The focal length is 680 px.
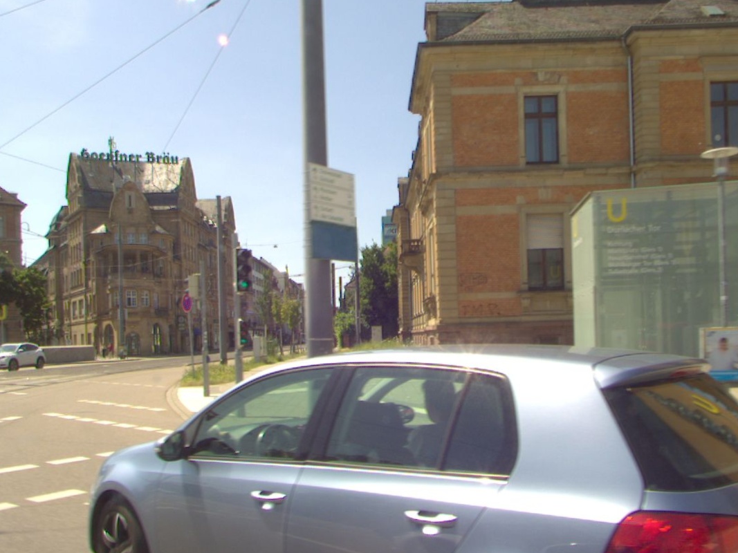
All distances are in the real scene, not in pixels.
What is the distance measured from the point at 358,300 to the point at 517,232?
4489cm

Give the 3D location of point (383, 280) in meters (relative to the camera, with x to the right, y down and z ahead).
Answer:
(1.46, 0.48, 67.75)

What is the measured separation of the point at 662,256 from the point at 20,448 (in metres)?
13.0

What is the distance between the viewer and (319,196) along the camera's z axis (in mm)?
9470

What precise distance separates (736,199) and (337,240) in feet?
32.5

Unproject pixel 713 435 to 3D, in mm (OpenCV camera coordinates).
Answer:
(1574, 696, 3059)

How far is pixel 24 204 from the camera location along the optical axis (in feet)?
236

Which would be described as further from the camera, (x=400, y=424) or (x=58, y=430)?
(x=58, y=430)

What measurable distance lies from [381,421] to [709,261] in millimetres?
14154

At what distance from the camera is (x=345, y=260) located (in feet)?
32.1

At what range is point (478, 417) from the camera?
3578 millimetres

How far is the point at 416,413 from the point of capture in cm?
298

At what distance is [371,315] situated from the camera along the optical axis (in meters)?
71.7

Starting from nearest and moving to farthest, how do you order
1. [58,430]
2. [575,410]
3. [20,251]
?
[575,410]
[58,430]
[20,251]

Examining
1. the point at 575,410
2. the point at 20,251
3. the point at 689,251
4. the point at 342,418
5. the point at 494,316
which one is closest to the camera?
the point at 575,410

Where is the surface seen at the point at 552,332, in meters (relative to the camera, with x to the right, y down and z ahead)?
(6.43, 1.89, 23.67)

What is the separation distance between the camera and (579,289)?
77.3 feet

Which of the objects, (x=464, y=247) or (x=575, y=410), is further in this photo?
(x=464, y=247)

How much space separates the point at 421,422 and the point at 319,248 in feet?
21.4

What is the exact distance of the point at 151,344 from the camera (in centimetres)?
7906

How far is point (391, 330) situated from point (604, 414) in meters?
66.2

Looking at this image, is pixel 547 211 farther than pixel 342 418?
Yes

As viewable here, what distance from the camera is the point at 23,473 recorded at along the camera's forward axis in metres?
7.74
